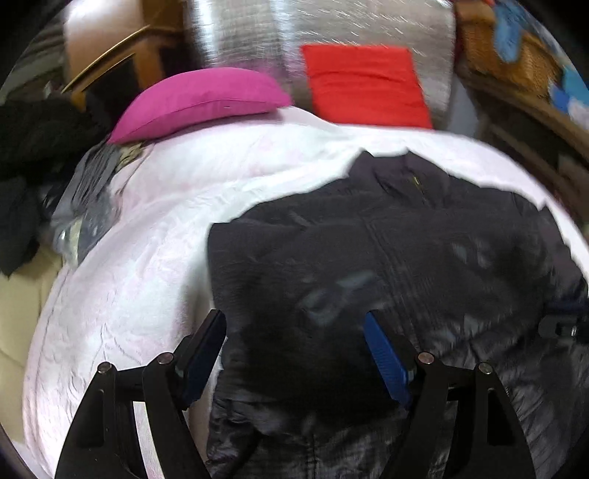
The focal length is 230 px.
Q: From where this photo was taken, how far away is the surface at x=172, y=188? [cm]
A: 40.7 centimetres
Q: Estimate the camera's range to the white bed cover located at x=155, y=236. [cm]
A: 29.9 centimetres
